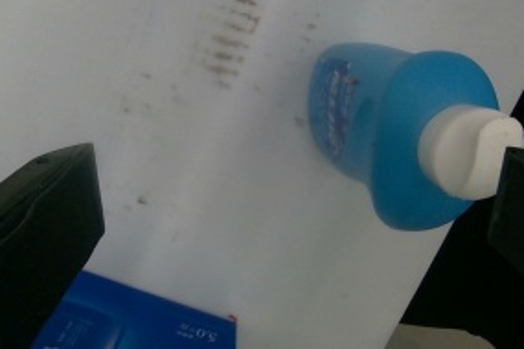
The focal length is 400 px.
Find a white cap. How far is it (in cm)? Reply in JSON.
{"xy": [469, 133], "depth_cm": 13.1}
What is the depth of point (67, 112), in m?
0.313
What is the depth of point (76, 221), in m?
0.084
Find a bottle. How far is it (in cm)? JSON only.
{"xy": [412, 131], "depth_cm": 15.3}
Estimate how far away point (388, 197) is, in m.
0.171
